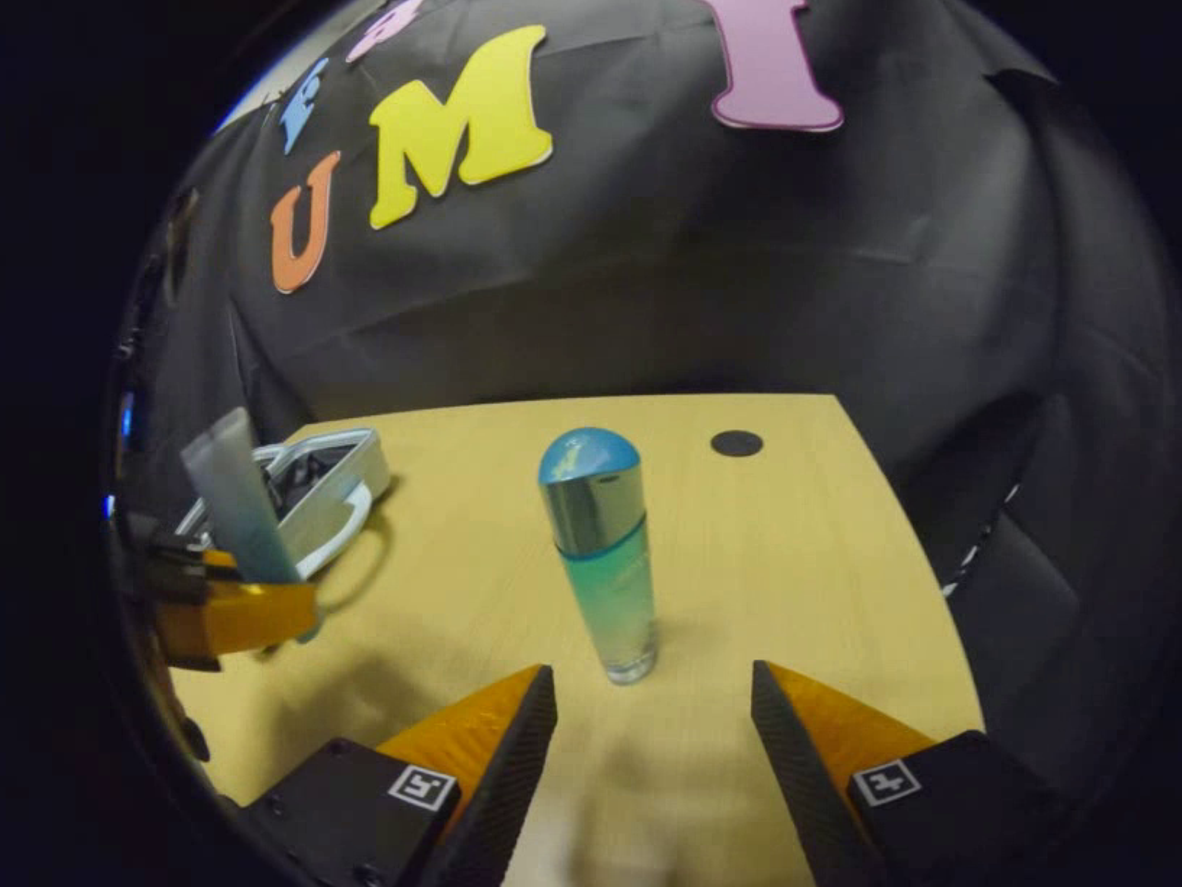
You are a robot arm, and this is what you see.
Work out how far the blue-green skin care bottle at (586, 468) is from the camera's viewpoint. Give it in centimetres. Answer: 14.0cm
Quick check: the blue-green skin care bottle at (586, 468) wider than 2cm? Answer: yes
